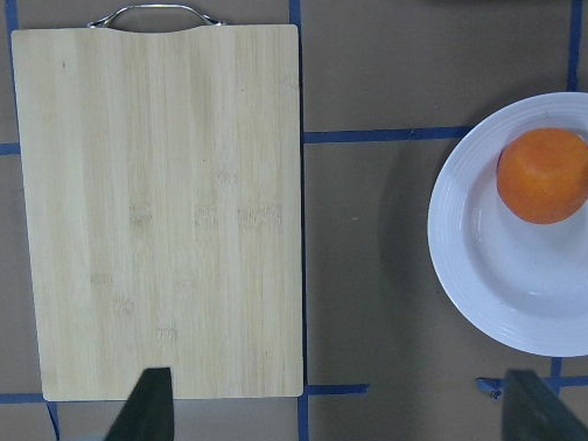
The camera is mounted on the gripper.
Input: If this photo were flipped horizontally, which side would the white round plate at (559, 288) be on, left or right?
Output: Left.
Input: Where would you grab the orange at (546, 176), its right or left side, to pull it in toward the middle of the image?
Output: Left.
